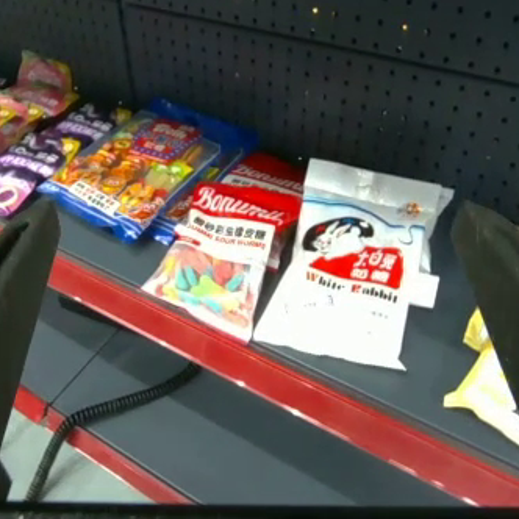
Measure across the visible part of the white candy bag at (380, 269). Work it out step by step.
Physical size ≈ 13.5 cm
Opposite edges: (294, 249), (435, 283)
Apparent size = √((435 - 294)² + (283 - 249)²) = 145 px
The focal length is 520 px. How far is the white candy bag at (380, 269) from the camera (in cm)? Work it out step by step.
Depth = focal length × physical size / apparent size = 520 × 13.5 / 145 = 48.4 cm
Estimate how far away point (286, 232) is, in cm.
52.9
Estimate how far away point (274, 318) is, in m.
0.477
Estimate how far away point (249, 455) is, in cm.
80.1
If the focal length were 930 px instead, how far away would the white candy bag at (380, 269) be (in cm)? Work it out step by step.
Depth = focal length × physical size / apparent size = 930 × 13.5 / 145 = 86.6 cm
